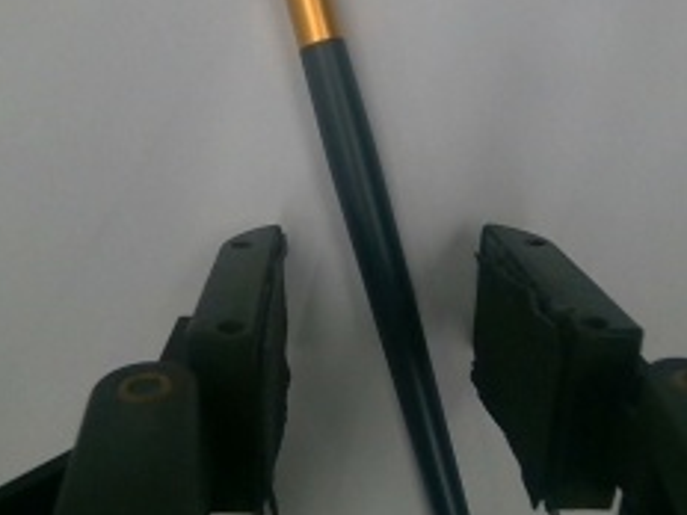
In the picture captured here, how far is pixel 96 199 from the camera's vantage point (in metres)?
0.110

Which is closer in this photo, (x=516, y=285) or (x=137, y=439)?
(x=137, y=439)

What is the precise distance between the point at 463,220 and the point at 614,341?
0.145 feet

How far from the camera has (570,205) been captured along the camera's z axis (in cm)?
10.8

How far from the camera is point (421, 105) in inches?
4.17

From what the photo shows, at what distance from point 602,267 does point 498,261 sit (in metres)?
0.032

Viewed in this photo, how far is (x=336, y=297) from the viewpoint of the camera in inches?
4.40

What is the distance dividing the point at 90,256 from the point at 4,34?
0.133ft

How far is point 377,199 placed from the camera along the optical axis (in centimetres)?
10.5

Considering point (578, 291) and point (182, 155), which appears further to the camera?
point (182, 155)

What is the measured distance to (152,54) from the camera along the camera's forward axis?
0.348 feet

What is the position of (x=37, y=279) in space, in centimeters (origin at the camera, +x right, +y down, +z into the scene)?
(-5.5, 0.4, 11.3)

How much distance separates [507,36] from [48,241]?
8.6 cm

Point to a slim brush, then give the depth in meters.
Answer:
[371, 229], 0.105 meters

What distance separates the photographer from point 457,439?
0.378 feet

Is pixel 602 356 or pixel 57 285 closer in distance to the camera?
pixel 602 356

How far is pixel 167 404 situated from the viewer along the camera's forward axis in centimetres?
6.2

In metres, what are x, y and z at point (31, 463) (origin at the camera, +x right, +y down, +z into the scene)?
(-0.058, 0.038, 0.118)
